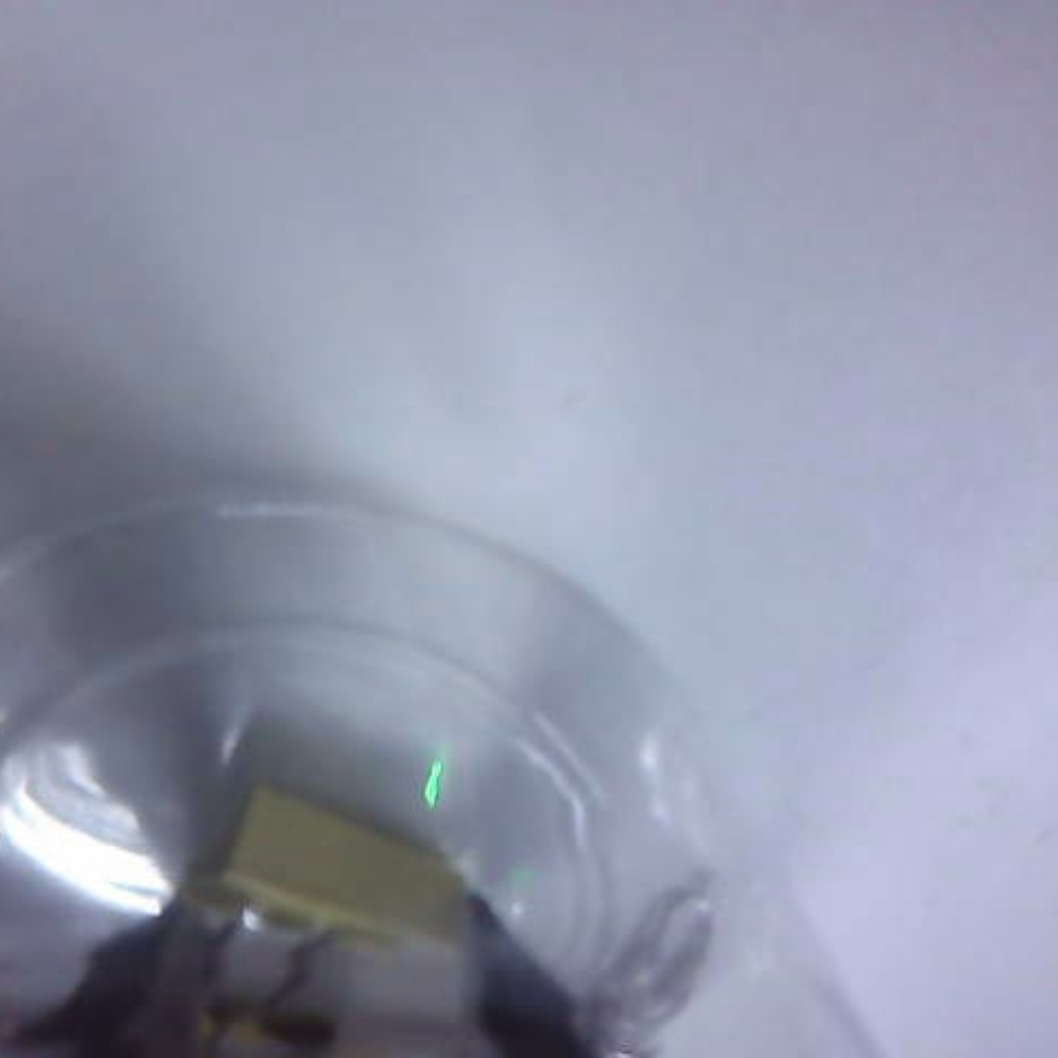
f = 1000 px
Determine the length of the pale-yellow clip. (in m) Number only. 0.026
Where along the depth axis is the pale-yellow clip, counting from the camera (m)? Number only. 0.100
